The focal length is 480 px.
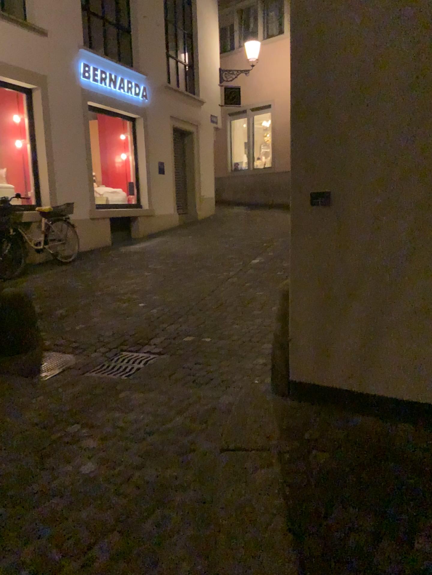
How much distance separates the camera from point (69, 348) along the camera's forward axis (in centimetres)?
415

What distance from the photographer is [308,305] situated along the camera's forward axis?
2.68 meters

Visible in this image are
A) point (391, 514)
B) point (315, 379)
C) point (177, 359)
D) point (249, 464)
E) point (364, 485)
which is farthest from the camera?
point (177, 359)

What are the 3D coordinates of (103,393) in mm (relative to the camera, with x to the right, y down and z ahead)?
(-750, 753, 3217)

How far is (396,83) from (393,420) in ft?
5.51

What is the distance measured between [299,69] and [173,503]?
218cm

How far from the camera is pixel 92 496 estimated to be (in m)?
2.11

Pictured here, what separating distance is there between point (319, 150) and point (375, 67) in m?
0.46

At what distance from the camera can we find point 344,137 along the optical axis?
2438mm

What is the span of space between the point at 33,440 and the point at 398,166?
2393mm

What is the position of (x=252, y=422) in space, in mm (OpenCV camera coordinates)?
(201, 769, 2605)

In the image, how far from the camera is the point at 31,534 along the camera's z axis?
189cm

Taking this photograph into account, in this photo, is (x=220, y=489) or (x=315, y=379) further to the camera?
(x=315, y=379)

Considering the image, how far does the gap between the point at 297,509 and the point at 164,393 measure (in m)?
1.46

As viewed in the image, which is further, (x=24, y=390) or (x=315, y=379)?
(x=24, y=390)

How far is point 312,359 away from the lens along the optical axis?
271cm

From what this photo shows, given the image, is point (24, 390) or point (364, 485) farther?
point (24, 390)

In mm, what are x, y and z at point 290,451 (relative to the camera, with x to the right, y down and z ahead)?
(356, 809, 2270)

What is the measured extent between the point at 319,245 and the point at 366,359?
0.66m

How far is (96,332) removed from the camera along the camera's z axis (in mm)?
4504

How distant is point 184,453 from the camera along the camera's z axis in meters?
2.39

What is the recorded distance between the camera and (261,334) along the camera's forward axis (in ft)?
13.7

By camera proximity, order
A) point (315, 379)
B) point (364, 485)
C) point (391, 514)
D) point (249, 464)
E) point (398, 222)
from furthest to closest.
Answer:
point (315, 379)
point (398, 222)
point (249, 464)
point (364, 485)
point (391, 514)
